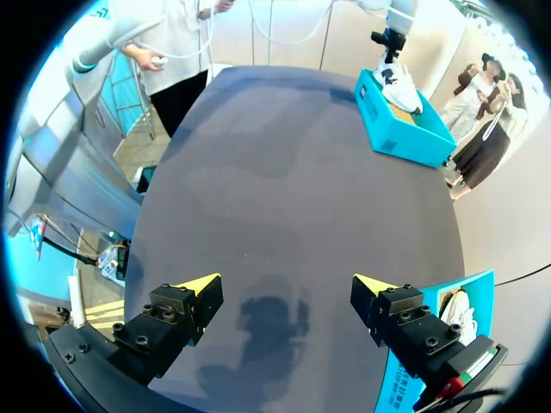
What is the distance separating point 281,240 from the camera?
0.369 m

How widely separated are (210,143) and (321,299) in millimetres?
492

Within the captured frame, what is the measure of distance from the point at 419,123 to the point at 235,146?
752mm

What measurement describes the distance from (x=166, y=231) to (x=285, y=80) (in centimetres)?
73.4

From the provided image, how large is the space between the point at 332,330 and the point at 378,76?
78.6cm

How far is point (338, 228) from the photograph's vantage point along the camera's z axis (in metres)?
0.386

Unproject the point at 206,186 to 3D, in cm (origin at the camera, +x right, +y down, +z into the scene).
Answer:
(-19.7, -6.2, 40.8)

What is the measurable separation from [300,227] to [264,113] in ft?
1.304

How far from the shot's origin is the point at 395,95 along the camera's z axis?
39.0cm

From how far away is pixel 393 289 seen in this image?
7.5 cm

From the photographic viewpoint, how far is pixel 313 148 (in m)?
0.474

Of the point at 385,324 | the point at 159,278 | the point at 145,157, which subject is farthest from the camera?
the point at 145,157

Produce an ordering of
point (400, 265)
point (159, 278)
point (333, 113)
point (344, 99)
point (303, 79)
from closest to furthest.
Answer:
point (159, 278) < point (400, 265) < point (333, 113) < point (344, 99) < point (303, 79)

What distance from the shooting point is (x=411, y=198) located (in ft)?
1.427

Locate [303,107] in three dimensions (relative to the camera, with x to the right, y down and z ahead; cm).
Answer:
(5.6, -35.8, 55.1)

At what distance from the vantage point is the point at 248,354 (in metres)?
0.270

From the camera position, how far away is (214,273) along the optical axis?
0.332m

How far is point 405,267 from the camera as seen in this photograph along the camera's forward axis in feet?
1.168

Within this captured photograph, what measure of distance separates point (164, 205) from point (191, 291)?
0.404 m

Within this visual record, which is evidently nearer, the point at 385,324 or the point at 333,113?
the point at 385,324

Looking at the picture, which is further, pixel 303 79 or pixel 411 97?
pixel 303 79

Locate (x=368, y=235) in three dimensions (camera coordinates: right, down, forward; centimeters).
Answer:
(18.5, 5.4, 38.4)

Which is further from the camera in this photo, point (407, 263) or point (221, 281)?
point (407, 263)
